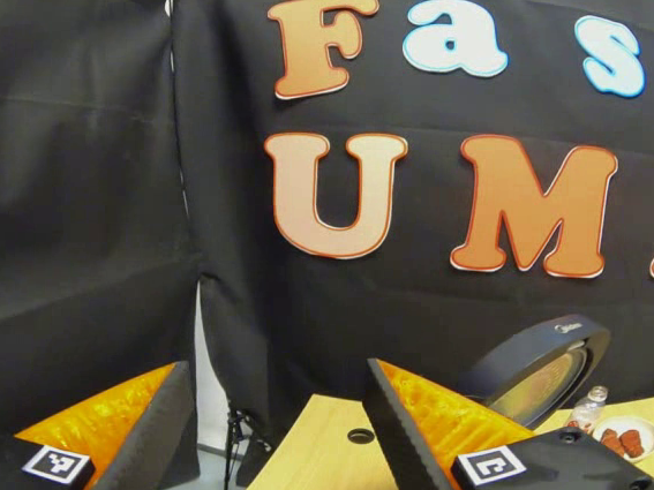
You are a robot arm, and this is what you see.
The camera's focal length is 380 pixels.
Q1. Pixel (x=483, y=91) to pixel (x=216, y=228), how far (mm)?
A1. 748mm

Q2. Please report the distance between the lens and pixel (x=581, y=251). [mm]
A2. 672mm

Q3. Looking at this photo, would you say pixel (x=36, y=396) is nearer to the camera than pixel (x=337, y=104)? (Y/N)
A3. Y

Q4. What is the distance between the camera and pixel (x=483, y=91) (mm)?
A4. 671mm

